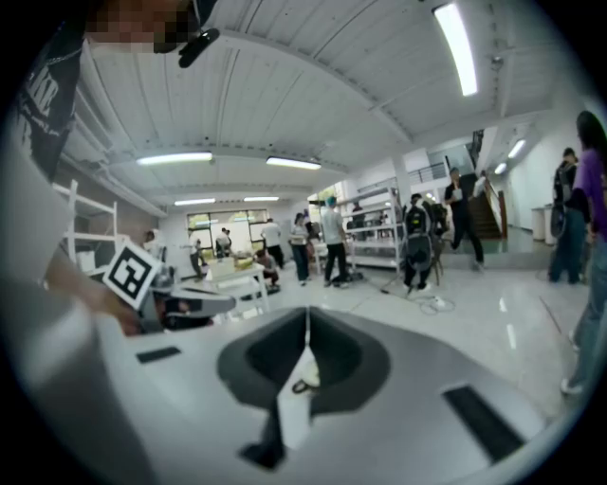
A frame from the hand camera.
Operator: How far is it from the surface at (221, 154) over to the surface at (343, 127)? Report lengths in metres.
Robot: 2.295 metres
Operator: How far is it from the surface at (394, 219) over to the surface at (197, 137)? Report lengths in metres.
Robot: 3.890 metres
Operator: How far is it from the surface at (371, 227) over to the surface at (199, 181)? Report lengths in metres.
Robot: 4.634 metres
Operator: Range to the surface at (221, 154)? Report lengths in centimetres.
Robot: 215.4 centimetres
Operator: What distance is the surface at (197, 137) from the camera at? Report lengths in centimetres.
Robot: 172.1 centimetres
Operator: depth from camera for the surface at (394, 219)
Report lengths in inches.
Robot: 101.4 inches
